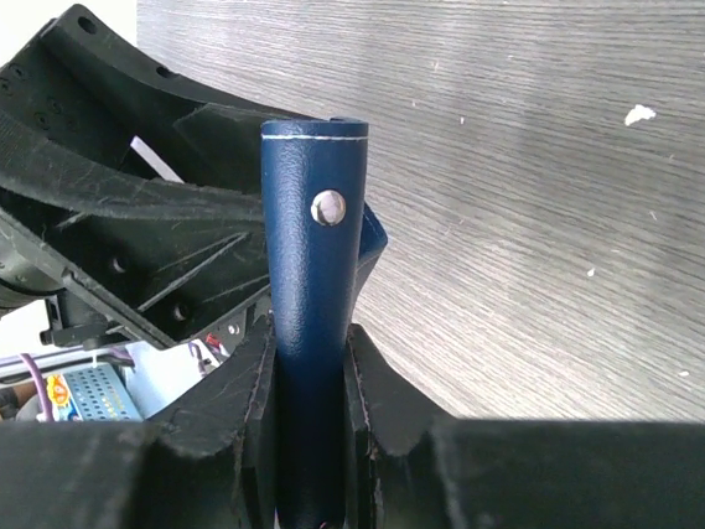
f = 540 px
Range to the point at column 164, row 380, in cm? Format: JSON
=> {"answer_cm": 71.4}
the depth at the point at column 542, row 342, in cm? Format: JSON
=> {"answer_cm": 25.0}
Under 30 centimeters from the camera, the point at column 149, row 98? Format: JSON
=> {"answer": true}
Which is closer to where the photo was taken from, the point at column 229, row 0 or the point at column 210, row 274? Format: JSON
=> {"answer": "point at column 210, row 274"}
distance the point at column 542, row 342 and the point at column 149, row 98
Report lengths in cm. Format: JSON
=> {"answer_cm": 19.8}
